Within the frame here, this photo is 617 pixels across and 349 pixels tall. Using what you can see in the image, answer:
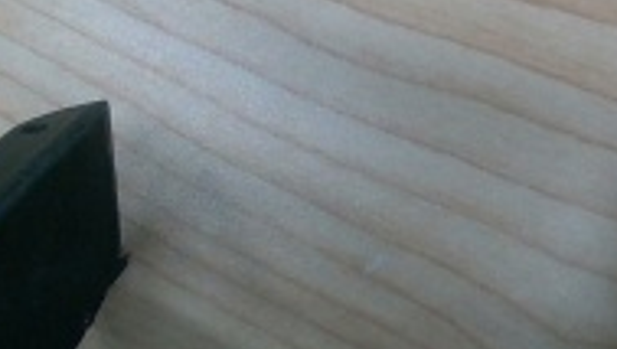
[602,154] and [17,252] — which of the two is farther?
[602,154]

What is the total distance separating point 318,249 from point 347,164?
0.045 feet

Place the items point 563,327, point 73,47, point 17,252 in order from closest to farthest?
point 17,252 → point 563,327 → point 73,47

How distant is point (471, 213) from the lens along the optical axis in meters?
0.104

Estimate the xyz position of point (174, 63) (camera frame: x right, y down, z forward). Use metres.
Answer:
(-0.022, -0.018, 0.115)

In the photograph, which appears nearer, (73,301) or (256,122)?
(73,301)

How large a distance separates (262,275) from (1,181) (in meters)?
0.041

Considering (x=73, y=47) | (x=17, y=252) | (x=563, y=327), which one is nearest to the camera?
(x=17, y=252)

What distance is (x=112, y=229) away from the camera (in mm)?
96

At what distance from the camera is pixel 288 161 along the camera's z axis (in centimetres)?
10.8

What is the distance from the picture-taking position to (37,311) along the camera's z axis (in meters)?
0.074

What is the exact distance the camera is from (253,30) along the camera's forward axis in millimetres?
117

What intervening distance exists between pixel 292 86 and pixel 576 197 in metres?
0.046

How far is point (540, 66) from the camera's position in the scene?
11.2cm

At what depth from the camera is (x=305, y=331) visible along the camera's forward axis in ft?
0.322

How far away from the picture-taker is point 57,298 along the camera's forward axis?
3.05 inches

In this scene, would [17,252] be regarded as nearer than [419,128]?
Yes

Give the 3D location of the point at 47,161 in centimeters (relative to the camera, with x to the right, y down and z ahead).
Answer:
(-2.7, -0.1, 7.5)

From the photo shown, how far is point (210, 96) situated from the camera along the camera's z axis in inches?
4.43

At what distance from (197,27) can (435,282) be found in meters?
0.057

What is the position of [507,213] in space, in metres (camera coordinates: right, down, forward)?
(0.029, 0.006, 0.103)

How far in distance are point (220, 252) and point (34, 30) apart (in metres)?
0.051
